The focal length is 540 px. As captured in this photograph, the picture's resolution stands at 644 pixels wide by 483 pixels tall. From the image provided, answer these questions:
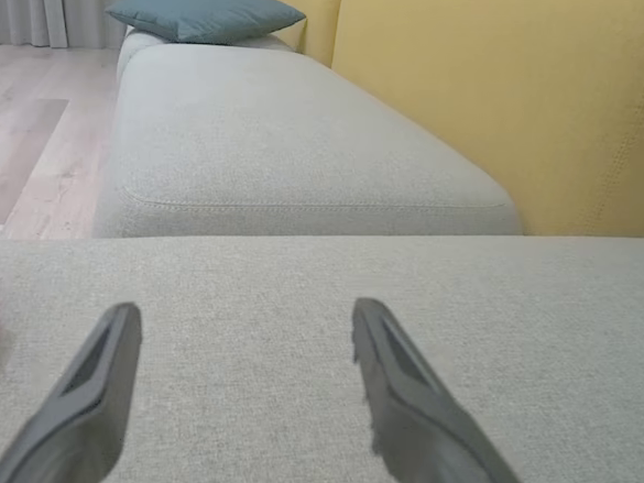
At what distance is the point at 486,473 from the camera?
0.225 feet

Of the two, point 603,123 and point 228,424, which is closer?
point 228,424

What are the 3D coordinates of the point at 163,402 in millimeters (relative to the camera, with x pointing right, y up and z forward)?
(-83, -85, 271)

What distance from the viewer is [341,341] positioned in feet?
1.113

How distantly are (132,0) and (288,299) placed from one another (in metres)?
1.704

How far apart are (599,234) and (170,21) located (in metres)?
1.323

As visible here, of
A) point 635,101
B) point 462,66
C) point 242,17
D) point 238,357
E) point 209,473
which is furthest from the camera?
point 242,17

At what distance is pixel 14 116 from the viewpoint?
76.03 inches

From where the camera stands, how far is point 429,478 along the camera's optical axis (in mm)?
73

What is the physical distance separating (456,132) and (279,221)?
19.11 inches

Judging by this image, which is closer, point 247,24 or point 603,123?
point 603,123

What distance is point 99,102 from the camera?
2263mm

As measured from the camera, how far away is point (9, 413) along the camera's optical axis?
0.814 feet

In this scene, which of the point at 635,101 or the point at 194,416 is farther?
the point at 635,101

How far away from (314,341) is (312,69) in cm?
116.6

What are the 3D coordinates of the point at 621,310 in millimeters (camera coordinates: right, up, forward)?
(219, -52, 426)

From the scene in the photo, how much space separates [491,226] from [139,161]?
1.564 feet

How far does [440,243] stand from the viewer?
516 millimetres

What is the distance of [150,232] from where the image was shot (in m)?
0.610

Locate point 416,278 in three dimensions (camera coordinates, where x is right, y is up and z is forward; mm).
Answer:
(72, -30, 431)

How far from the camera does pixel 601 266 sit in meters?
0.505

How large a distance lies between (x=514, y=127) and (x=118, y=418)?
0.859m

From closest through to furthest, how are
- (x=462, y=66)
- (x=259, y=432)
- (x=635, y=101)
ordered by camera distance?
(x=259, y=432) → (x=635, y=101) → (x=462, y=66)
